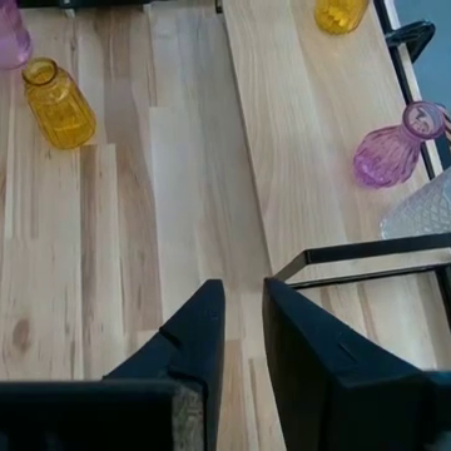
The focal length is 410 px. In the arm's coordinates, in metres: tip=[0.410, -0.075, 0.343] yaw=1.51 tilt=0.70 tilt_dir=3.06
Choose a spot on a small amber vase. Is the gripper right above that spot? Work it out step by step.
Small amber vase: at (63, 112)
Going straight down, the gripper lands at: (209, 351)
Offset right in the picture ≈ -0.163 m
Offset up in the picture ≈ 0.247 m
Picture right, in the arm's axes = (cos(yaw), sin(yaw)) = (cos(1.51), sin(1.51)) = (0.061, 0.998)
Picture up, in the arm's axes = (-sin(yaw), cos(yaw)) = (-0.998, 0.061)
Move = offset right · picture right + offset up · picture up = -0.163 · (0.061, 0.998) + 0.247 · (-0.998, 0.061) = (-0.256, -0.148) m
Goal = tip + move = (0.410, -0.075) + (-0.256, -0.148) = (0.154, -0.223) m
Length of the move = √((-0.256)² + (-0.148)²) = 0.296 m
Lined up (within 0.02 m)? 0.296 ≥ 0.02, so no
